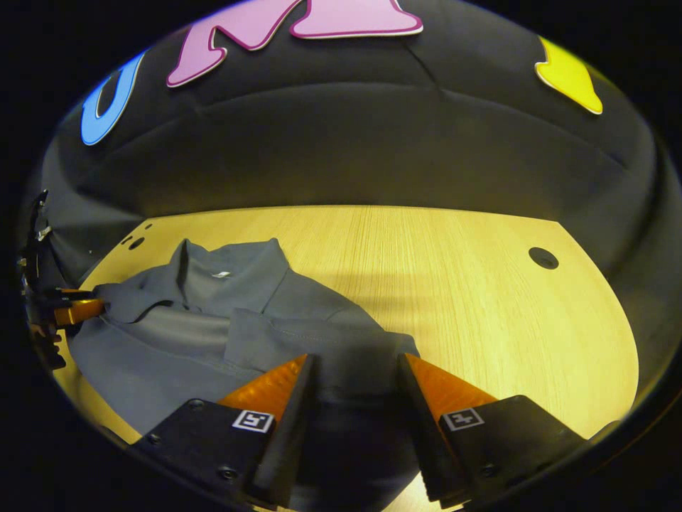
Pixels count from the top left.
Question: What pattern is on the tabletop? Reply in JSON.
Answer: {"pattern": "wood grain"}

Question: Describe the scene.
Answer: A dark grey collared garment lies partly folded on a pale wooden table, with a gripper's black and orange fingers in the foreground. Another gripper is partly visible at the left edge. Behind the table hangs a dark backdrop with large blue, pink and yellow letters, partly cut off by the fisheye view.

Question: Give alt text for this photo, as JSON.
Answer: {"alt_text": "Fisheye view of a dark grey collared garment on a pale wooden table, with black and orange gripper fingers in front and colourful letters on a dark backdrop"}

Question: Estimate the camera's range to the spot at pixel x=382, y=215. (in cm) A rough figure will do. Answer in JSON.
Answer: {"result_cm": 34}

